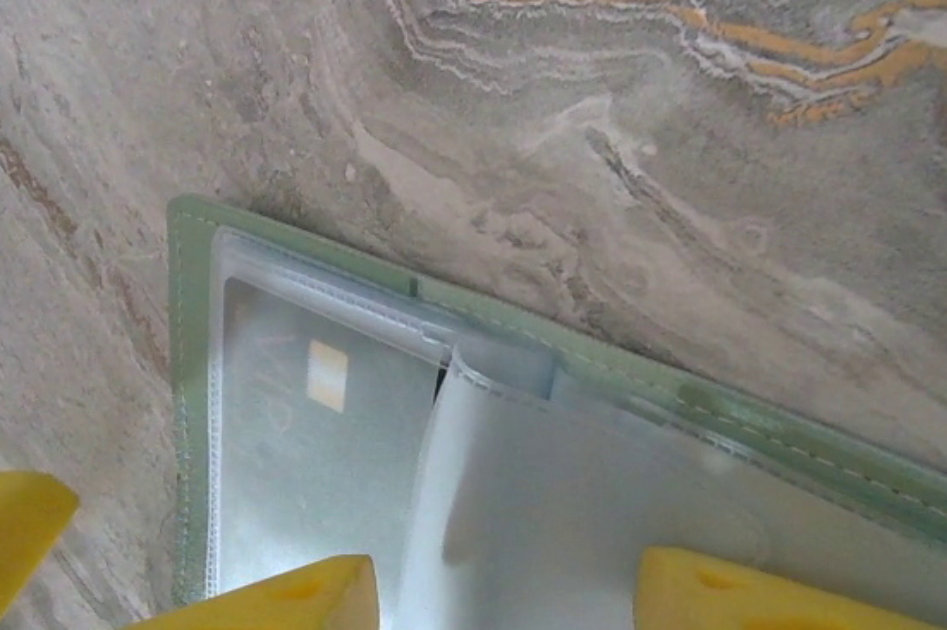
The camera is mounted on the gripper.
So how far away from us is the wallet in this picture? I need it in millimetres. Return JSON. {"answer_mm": 111}
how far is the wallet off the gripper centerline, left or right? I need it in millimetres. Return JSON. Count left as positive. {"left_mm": 22}
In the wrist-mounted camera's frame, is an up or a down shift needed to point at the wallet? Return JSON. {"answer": "up"}
